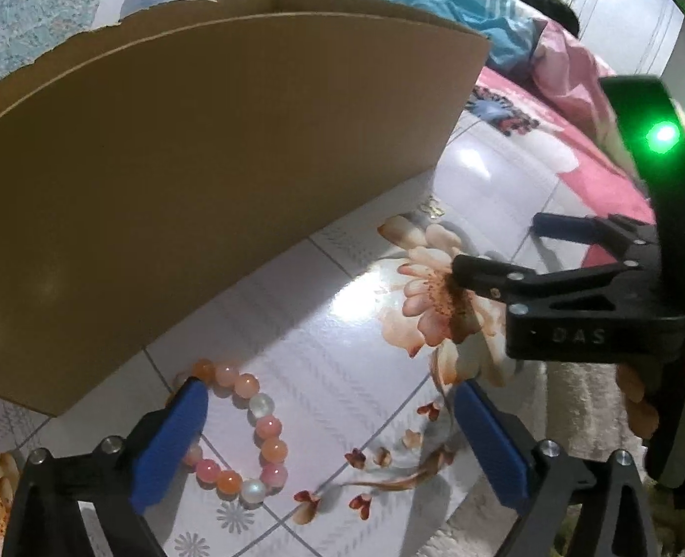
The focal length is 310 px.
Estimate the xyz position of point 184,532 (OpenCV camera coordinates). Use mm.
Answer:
(-60, 97, 74)

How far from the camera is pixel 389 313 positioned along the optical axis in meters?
0.144

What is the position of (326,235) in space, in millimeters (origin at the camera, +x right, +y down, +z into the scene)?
(-8, -23, 163)

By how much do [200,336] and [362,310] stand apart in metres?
0.075

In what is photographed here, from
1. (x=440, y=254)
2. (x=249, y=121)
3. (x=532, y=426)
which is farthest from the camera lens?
(x=440, y=254)

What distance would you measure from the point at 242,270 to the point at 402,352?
8.2 cm

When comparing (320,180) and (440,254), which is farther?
(440,254)

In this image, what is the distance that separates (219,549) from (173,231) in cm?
11.8

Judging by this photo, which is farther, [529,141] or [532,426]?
[529,141]

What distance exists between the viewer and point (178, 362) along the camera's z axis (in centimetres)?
11.2

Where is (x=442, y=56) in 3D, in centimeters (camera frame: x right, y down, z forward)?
(4.8, -10.5, 11.0)

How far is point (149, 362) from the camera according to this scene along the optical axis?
4.29 inches

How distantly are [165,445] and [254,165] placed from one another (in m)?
0.092

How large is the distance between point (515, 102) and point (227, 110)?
40.9 cm

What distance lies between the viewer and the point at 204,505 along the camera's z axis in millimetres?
83

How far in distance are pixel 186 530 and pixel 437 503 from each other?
0.103 m

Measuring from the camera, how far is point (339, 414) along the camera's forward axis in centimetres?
11.4

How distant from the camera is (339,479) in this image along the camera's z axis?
0.100 m

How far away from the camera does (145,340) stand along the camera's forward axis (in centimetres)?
10.8

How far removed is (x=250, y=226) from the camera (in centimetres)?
11.4

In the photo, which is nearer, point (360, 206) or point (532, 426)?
point (532, 426)

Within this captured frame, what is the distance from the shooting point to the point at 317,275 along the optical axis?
14.8 cm

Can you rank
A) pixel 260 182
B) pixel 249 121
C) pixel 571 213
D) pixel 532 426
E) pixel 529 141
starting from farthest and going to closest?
pixel 529 141
pixel 571 213
pixel 532 426
pixel 260 182
pixel 249 121
